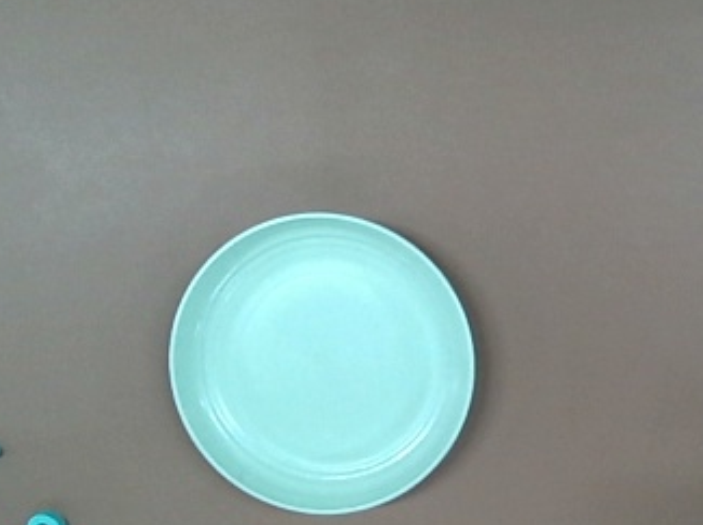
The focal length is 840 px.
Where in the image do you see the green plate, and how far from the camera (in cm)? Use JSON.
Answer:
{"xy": [323, 366], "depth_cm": 57.0}

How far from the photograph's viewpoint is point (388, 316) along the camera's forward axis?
56.1cm

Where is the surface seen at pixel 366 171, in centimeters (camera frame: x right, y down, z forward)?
(1.2, -5.9, 56.6)

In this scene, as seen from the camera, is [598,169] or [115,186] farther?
[115,186]

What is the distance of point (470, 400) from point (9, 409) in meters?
0.32

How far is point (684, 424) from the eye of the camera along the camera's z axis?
536 millimetres

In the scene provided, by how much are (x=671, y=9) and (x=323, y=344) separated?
1.033ft

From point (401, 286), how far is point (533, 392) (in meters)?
0.11

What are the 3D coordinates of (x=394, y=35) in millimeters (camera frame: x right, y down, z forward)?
(30, -146, 559)

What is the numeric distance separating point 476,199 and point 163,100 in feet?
0.71

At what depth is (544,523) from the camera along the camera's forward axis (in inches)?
21.82

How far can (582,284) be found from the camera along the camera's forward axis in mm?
544

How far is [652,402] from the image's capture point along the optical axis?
539 millimetres

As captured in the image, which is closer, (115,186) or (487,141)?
(487,141)

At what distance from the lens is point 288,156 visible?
0.57 meters

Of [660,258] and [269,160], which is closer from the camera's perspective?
[660,258]

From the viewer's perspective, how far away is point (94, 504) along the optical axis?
60.8 cm

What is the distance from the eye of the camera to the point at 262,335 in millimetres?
575
